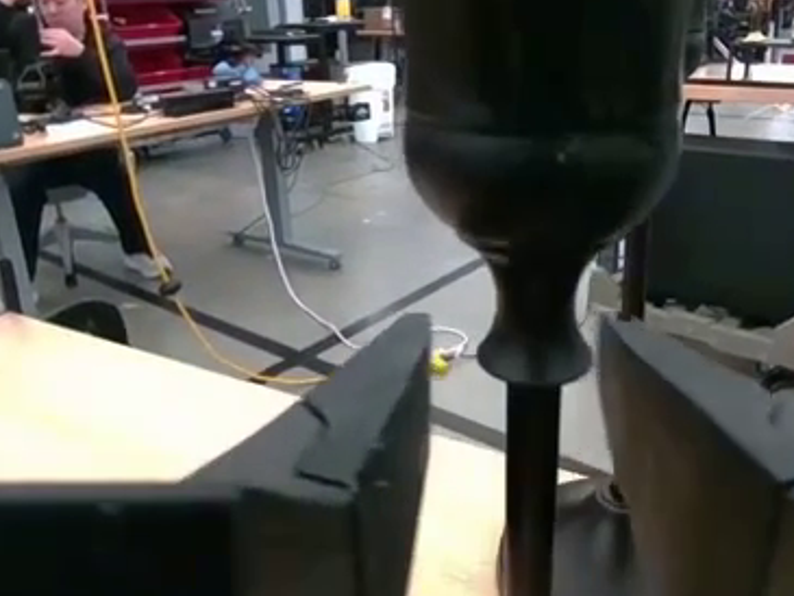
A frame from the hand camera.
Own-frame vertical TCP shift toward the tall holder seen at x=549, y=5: up
